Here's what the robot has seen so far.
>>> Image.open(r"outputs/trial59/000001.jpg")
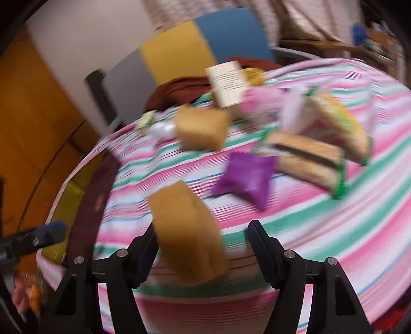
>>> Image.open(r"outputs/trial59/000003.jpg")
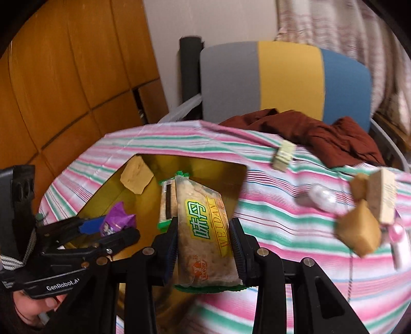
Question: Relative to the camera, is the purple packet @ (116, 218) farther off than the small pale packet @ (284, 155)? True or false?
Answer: False.

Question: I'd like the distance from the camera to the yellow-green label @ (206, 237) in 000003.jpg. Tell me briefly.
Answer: It's roughly 10.1 cm from the lens.

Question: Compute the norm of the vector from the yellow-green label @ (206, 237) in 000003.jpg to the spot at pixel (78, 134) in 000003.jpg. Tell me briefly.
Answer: Roughly 93.6 cm in a straight line.

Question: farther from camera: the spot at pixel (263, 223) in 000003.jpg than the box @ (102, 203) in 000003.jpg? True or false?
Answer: False.

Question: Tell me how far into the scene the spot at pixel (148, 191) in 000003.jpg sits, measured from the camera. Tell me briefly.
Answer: About 32.3 cm.

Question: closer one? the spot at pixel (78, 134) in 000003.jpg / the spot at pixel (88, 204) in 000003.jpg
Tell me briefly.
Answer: The spot at pixel (88, 204) in 000003.jpg is the nearer one.

